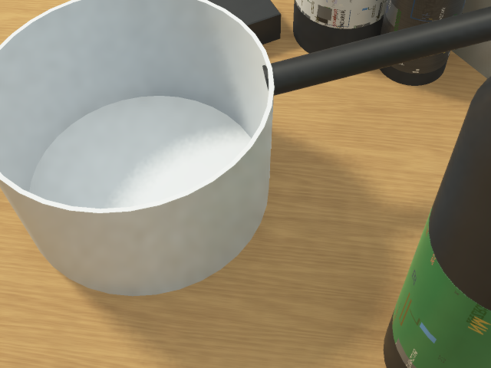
**Compared with pixel (324,51), is the pot located at (159,131) closer to the camera? Reply YES or NO.**
NO.

**Give the depth of pixel (37,94) relative to the camera. Give it in mm. Number only.**
522

**Can you tell how far pixel (82,103) is from the camera in mm? Number only.**
567

